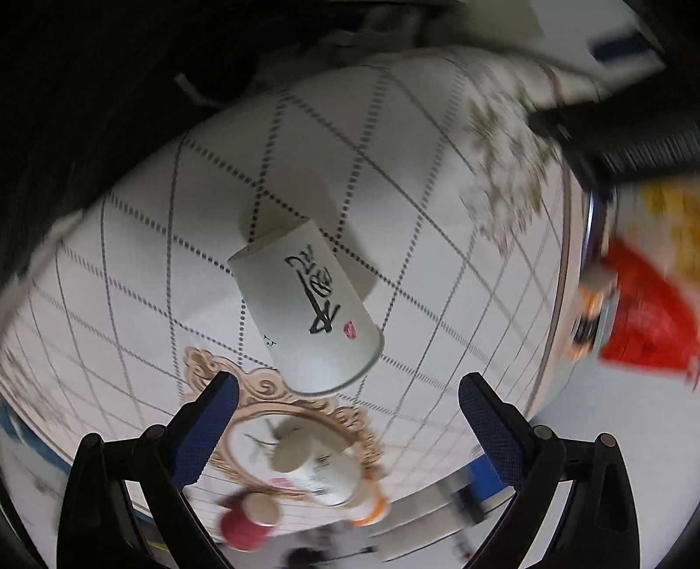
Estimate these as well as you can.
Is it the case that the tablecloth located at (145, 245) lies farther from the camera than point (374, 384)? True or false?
False.
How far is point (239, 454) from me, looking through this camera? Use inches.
Around 10.9 in.
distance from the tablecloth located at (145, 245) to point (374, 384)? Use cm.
Around 24.7 cm.
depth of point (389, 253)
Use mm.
Around 208 mm.
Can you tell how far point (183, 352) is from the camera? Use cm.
Around 19.9 cm.
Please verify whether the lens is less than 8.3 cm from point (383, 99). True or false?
False.
